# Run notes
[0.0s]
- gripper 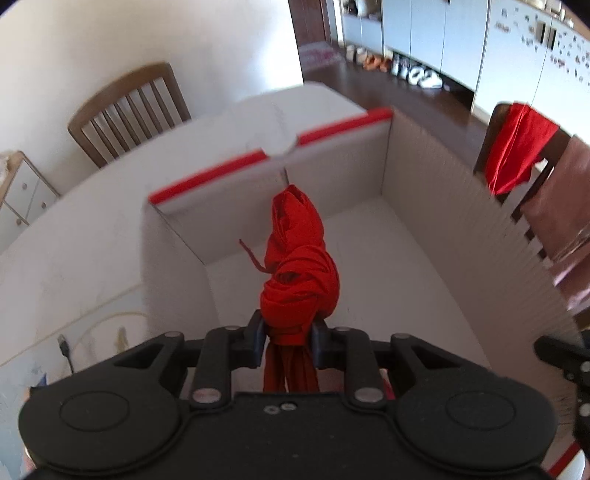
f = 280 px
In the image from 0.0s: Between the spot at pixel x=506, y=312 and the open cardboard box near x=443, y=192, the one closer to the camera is the spot at pixel x=506, y=312.
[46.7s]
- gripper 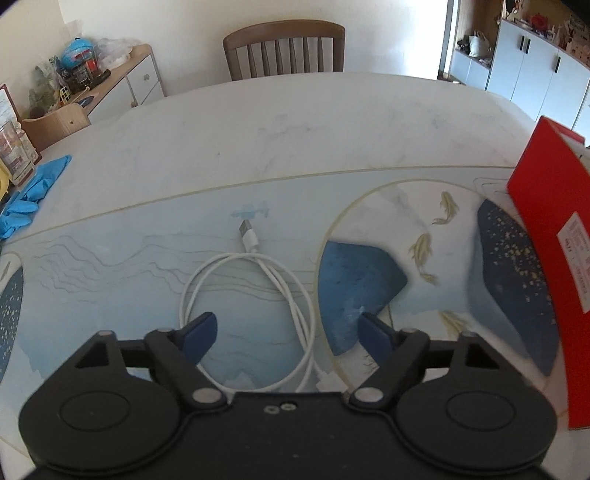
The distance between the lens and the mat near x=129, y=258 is 0.23 m.
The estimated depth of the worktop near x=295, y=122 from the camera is 0.33 m.
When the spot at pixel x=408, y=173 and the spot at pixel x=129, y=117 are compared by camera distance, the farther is the spot at pixel x=129, y=117.
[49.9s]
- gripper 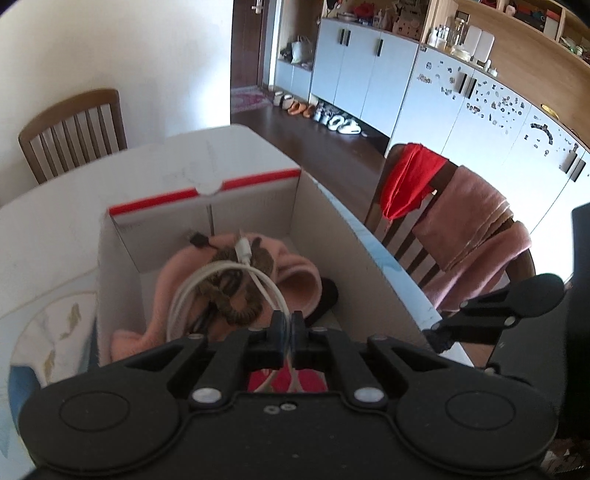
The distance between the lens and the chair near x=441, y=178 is 0.52 m.
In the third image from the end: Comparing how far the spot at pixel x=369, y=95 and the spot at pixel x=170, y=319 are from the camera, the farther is the spot at pixel x=369, y=95.
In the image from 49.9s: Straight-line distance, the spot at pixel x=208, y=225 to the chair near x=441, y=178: 0.50 m.
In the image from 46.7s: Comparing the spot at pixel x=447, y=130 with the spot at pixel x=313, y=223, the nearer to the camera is the spot at pixel x=313, y=223.
